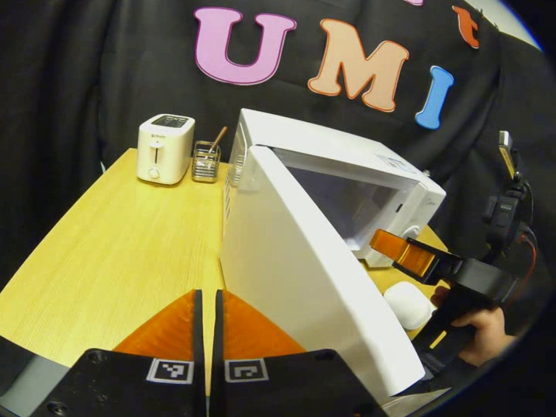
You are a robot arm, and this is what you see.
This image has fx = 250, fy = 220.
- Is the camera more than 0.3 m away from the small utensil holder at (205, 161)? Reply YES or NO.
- YES
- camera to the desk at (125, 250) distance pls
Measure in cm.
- About 35.4 cm.
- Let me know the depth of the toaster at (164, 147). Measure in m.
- I'd say 0.498 m.
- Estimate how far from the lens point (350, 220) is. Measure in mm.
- Point (350, 220) sits about 576 mm away.
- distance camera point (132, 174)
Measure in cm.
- It's 54.5 cm away.
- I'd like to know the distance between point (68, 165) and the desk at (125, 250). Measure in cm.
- Estimated: 44.9 cm.
